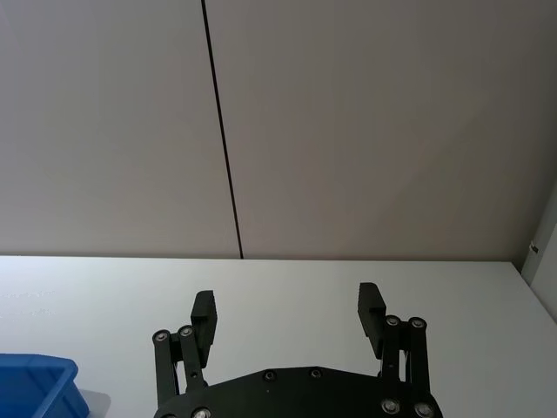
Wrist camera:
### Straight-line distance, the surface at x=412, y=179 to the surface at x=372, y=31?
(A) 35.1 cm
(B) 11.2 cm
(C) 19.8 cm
(C)

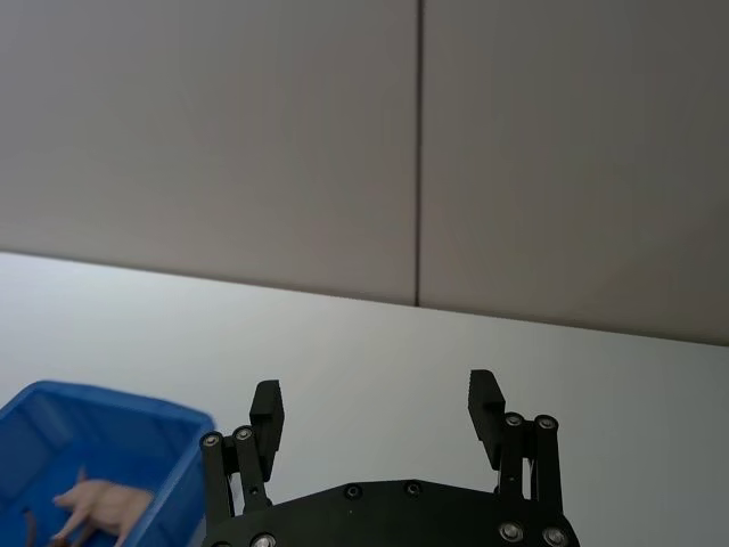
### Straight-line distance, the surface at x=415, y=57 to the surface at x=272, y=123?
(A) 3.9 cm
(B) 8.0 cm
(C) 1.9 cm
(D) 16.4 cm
(D)

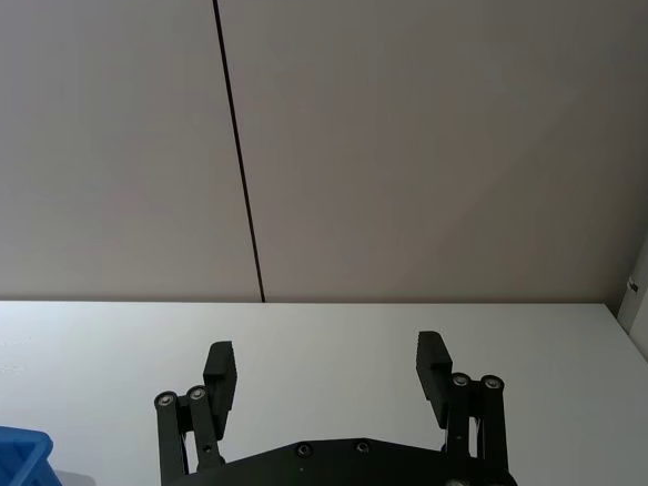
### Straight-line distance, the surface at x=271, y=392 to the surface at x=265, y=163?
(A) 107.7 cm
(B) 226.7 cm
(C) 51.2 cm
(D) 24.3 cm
(D)

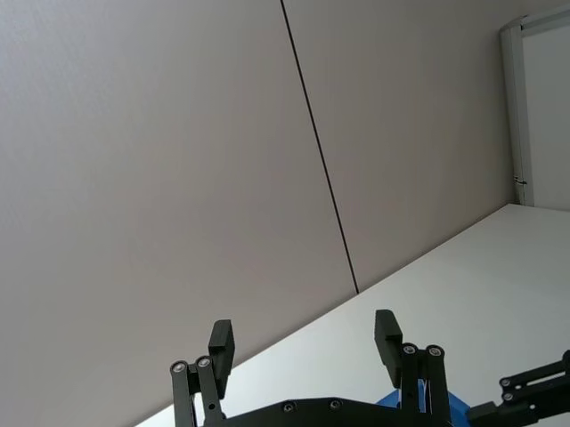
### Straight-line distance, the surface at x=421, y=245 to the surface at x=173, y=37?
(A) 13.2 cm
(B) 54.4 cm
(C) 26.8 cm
(B)

